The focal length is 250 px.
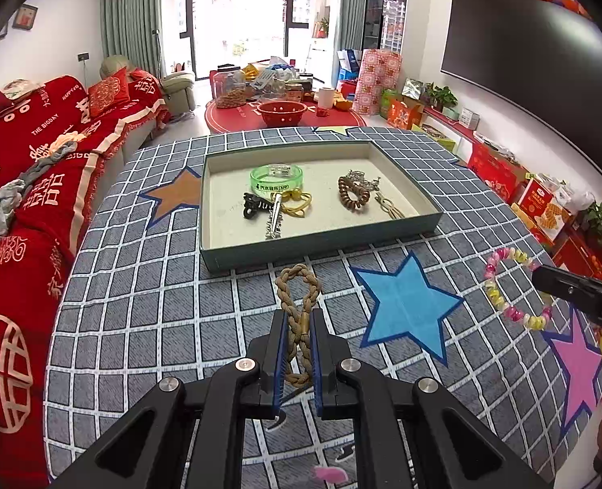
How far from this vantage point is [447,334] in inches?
8.07

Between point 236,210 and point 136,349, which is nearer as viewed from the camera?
point 136,349

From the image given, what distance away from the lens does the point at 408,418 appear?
2.30 inches

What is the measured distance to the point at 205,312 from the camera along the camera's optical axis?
0.707 ft

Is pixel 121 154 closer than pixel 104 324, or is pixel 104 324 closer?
pixel 104 324

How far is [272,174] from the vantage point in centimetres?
37.1

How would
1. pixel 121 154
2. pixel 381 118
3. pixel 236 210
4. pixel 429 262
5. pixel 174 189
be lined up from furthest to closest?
1. pixel 381 118
2. pixel 121 154
3. pixel 174 189
4. pixel 236 210
5. pixel 429 262

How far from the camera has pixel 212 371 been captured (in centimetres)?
17.6

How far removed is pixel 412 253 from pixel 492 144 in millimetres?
1880

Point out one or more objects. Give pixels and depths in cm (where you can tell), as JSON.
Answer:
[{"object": "green bangle", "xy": [276, 176]}, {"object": "teal tray", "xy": [317, 247], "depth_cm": 26.1}, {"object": "red round table", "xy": [233, 119], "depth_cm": 91.7}, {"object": "grey checked cloth", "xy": [155, 299], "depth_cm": 21.9}, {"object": "brown coil tie", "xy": [353, 193]}, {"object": "braided tan rope bracelet", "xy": [299, 287]}]

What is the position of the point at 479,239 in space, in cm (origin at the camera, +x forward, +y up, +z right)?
(30.4, 0.9, 26.8)

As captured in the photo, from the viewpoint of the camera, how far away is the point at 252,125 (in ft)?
2.83

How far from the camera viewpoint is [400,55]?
188.8cm

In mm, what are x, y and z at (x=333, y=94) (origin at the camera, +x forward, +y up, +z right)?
(1026, 714, 153)

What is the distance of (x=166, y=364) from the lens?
0.18 meters

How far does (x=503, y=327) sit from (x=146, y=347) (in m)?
0.38

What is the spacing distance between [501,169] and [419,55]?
5.825 feet

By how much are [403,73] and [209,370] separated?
3026 mm
